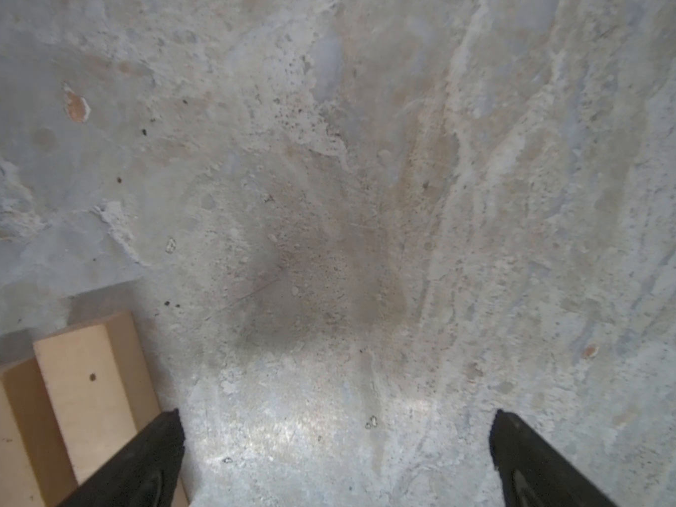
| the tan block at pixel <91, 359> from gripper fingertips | 8.1 cm |
